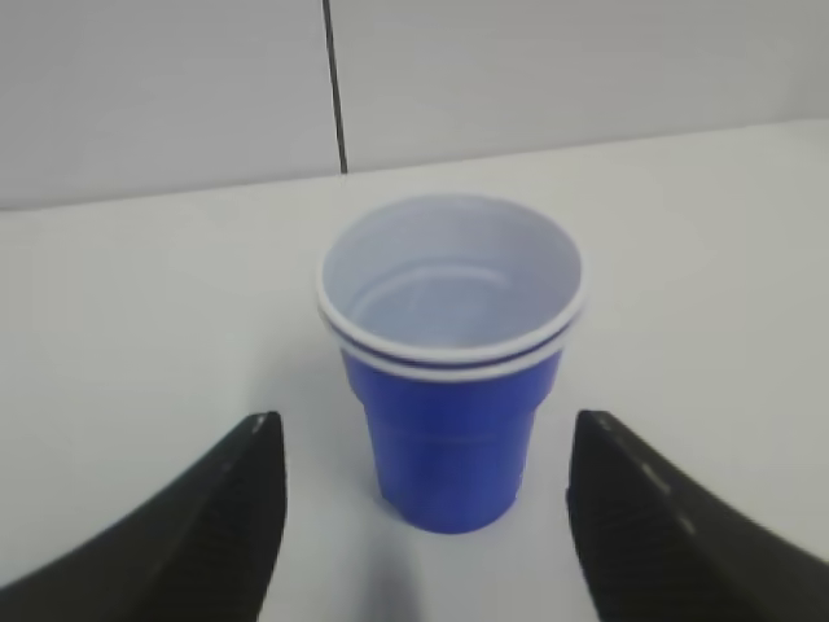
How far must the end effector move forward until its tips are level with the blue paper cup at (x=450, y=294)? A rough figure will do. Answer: 4 inches
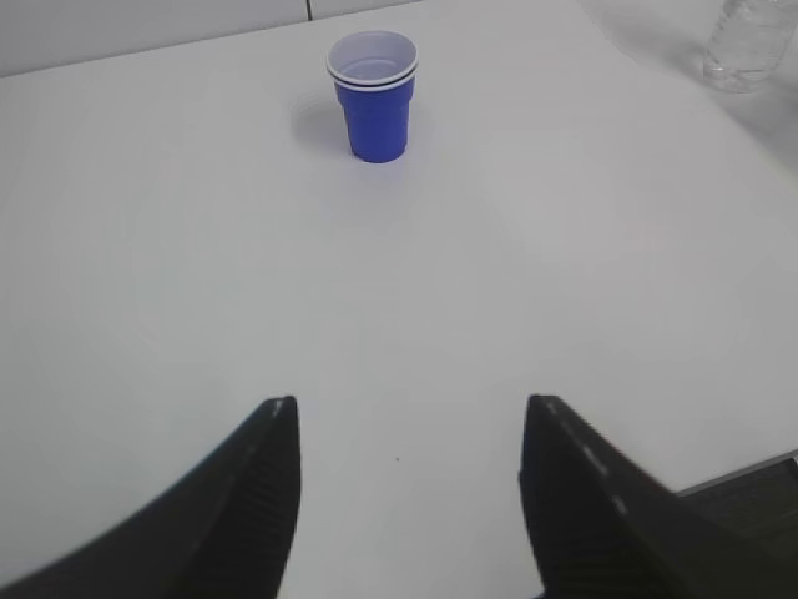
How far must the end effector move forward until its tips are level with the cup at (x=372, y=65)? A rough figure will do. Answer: 17 inches
